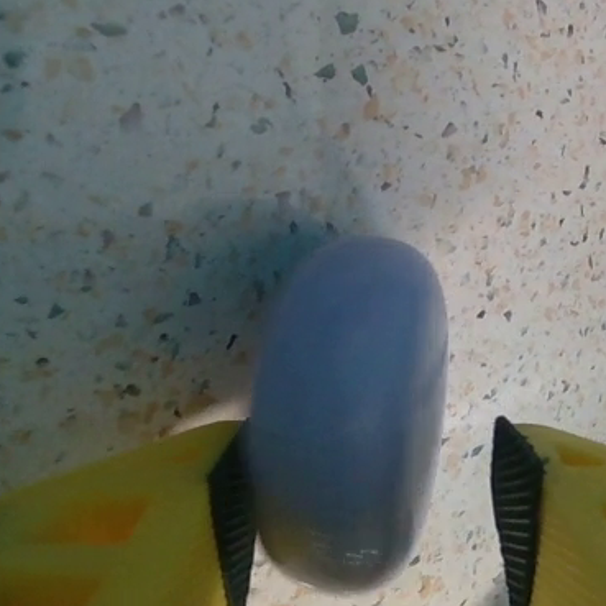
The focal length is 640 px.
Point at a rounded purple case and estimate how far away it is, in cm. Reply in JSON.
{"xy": [345, 408], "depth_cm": 7.8}
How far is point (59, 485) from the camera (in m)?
0.070
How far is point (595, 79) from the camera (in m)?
0.145
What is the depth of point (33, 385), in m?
0.086
